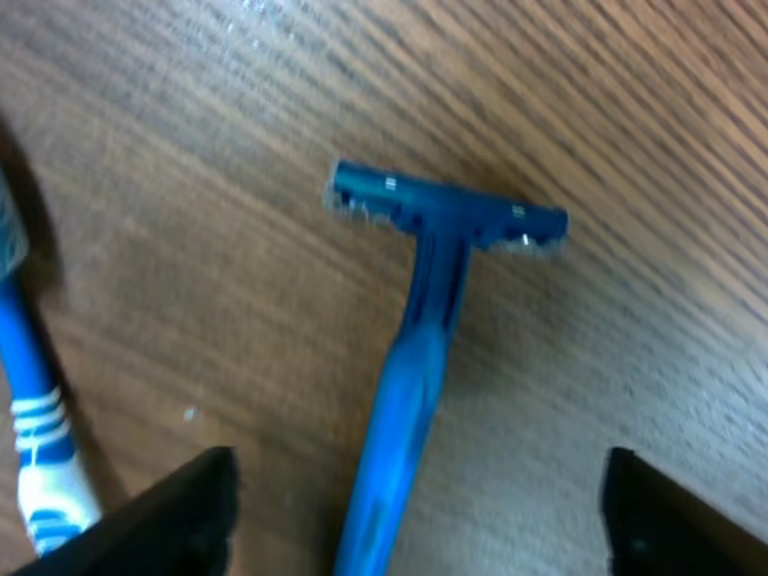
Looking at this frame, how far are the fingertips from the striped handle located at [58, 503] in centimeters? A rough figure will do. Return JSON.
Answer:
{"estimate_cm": 7}
